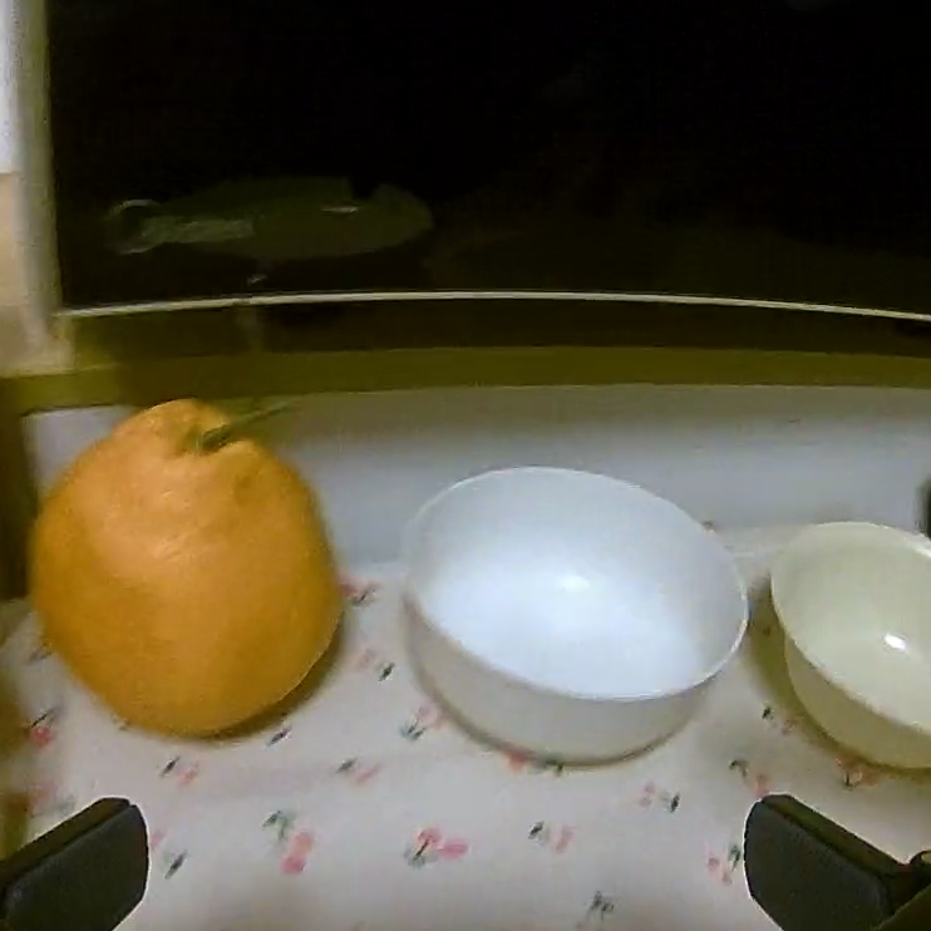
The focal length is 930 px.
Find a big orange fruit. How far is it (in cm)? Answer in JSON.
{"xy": [185, 589], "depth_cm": 23.5}
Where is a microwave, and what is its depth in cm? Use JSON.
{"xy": [749, 21], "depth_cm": 22.0}
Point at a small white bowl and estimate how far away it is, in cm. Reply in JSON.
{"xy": [575, 611], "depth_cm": 33.5}
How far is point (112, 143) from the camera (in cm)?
20.8
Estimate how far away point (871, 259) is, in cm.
28.3
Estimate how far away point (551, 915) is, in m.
0.244
